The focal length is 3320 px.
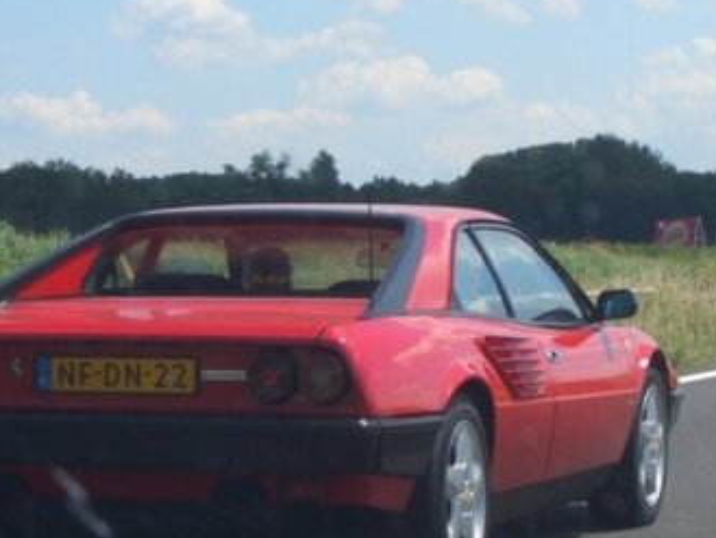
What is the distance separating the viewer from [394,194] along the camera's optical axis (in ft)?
61.0

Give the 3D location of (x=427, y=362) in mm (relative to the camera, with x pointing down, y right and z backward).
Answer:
(319, 237, -11303)

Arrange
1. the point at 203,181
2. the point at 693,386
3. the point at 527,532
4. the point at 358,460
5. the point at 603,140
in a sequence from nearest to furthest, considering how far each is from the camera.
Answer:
the point at 358,460 < the point at 527,532 < the point at 203,181 < the point at 693,386 < the point at 603,140

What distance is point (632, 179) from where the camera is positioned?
71416 mm

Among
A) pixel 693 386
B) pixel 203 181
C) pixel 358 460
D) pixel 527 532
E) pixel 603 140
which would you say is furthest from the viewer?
pixel 603 140

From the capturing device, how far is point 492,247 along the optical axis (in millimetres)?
13187

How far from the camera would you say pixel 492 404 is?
11983 millimetres

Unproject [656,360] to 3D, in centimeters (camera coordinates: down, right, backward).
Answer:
(41, 134, -1490)

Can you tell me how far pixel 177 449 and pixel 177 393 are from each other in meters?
0.22

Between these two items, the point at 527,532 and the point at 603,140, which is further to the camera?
the point at 603,140

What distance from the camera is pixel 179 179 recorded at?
2246 cm

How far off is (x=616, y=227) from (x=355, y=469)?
5418cm

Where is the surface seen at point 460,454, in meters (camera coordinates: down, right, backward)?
(0.65, 0.36, -11.63)

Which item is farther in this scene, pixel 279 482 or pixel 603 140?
pixel 603 140

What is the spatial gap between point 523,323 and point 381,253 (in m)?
0.90

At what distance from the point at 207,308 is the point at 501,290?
5.97 ft

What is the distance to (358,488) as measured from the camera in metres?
10.9

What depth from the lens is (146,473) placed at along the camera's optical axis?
11.0m

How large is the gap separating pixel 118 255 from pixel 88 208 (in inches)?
557

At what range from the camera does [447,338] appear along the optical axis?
1161cm

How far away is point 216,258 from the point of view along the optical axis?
12.7 metres

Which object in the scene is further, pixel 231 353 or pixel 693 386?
pixel 693 386

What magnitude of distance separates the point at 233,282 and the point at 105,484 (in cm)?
160
